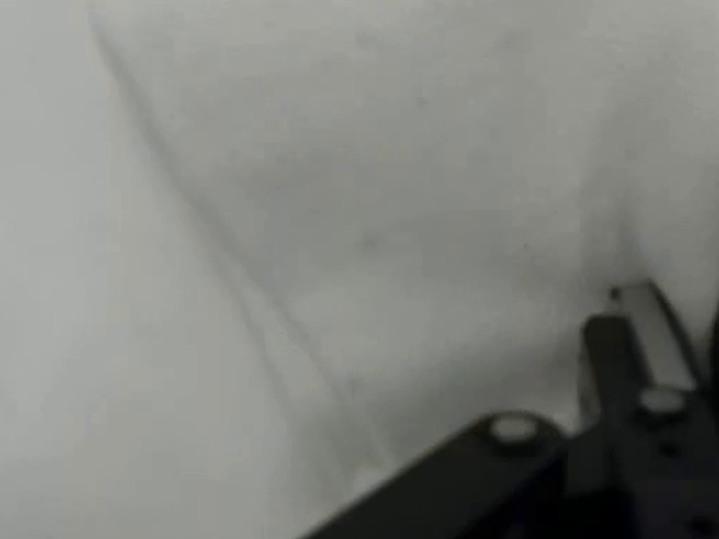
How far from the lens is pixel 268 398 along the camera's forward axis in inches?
8.20

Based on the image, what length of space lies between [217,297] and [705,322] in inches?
3.82

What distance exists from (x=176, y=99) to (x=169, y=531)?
9.5 cm

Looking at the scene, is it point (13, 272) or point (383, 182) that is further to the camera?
point (13, 272)

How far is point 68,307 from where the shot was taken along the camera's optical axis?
0.221m

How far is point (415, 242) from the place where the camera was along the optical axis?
170mm

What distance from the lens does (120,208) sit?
0.213 meters

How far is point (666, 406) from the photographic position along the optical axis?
12.6cm

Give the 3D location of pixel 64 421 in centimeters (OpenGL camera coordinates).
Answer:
(-6.1, -3.2, -22.6)

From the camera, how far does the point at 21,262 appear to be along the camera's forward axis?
8.78 inches

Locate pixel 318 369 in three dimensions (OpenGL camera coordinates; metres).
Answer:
(-0.007, -0.017, -0.181)

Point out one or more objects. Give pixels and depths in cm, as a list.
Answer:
- towel (434,89): 16.0 cm

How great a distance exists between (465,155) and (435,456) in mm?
60

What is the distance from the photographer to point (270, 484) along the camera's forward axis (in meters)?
0.211

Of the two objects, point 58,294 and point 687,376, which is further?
point 58,294

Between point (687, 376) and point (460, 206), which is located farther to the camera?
point (460, 206)

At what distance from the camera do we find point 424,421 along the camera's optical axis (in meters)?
0.176

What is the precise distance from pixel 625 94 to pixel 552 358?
0.148 ft
